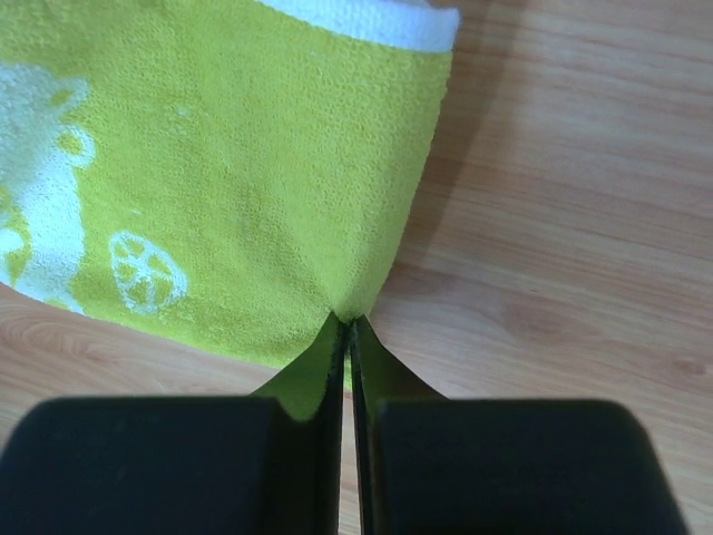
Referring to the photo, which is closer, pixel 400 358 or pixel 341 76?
pixel 341 76

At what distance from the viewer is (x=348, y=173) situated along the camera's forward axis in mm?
113

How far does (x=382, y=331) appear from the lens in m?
0.15

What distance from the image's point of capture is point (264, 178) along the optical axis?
123mm

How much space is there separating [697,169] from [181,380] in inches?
8.12

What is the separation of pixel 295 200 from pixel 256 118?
24 mm

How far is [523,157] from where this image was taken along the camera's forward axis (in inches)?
4.29

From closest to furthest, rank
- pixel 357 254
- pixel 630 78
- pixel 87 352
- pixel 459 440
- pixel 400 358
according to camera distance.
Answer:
pixel 459 440, pixel 630 78, pixel 357 254, pixel 400 358, pixel 87 352

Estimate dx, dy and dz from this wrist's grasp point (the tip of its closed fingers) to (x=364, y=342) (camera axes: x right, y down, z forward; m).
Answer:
(0.005, 0.000, -0.035)

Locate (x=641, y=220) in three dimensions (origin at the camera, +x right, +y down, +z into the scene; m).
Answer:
(0.075, -0.012, 0.110)

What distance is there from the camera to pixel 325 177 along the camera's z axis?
11.5 centimetres

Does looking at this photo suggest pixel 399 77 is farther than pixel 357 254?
No

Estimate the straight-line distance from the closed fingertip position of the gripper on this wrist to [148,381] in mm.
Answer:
121

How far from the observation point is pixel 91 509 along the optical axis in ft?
0.10

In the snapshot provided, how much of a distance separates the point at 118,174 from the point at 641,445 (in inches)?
5.65

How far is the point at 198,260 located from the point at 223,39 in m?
0.07

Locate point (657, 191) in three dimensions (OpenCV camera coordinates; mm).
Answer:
(76, -18, 106)

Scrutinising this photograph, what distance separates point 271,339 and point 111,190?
0.07 metres

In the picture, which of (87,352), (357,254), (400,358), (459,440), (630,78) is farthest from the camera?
(87,352)

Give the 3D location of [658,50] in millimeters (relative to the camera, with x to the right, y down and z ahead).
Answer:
(65, -45, 90)

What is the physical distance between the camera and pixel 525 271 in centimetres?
12.7

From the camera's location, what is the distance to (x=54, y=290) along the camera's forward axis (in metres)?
0.16

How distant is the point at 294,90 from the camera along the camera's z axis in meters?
0.10

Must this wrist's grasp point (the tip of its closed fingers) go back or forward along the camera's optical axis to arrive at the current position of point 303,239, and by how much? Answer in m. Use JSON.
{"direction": "back", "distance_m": 0.020}

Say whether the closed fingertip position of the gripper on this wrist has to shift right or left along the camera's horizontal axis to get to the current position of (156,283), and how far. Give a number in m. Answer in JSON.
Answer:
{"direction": "left", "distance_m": 0.068}

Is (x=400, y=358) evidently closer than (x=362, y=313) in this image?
No
